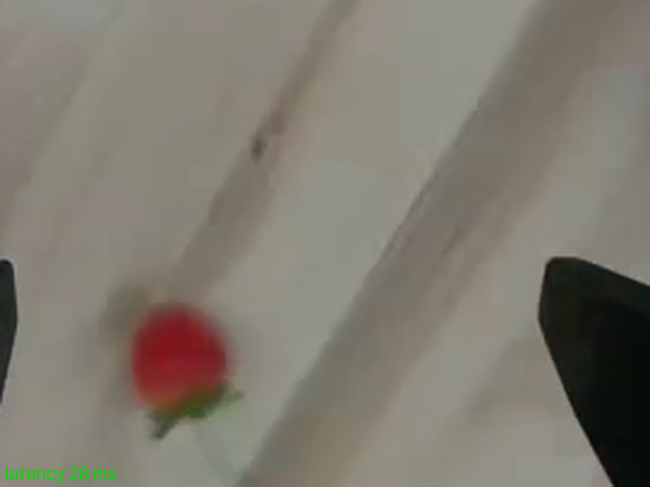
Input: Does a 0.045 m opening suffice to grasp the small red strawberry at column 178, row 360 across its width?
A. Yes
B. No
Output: A
